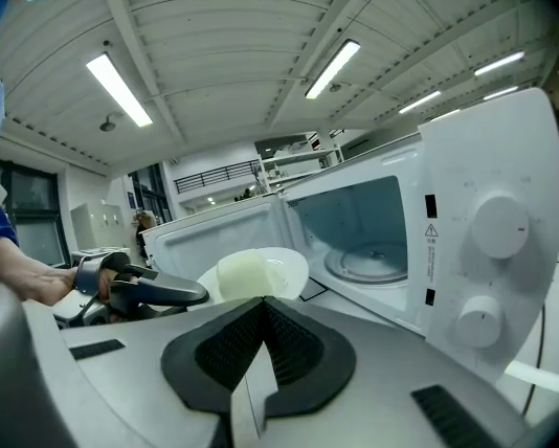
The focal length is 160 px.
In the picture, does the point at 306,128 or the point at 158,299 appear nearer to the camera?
the point at 158,299

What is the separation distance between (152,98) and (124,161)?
7.251ft

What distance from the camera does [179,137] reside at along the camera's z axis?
7.975 ft

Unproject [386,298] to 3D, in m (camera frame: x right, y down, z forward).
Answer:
(0.161, 0.111, 0.202)

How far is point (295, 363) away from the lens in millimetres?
70

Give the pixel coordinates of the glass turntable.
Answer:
(372, 261)

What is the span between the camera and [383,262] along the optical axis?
0.29 metres

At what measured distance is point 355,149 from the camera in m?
4.51

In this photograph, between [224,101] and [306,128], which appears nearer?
[224,101]

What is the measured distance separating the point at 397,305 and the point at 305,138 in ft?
14.83

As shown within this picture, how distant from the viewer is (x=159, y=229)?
307 mm

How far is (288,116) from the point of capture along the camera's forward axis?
3132 mm

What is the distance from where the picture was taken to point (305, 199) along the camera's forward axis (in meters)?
0.41

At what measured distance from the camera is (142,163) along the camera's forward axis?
2.56 m

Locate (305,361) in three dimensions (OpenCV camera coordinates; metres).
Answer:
(0.014, 0.068, 0.064)

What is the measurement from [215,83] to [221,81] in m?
0.09

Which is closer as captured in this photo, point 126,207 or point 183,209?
point 126,207

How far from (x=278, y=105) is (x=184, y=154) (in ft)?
7.30
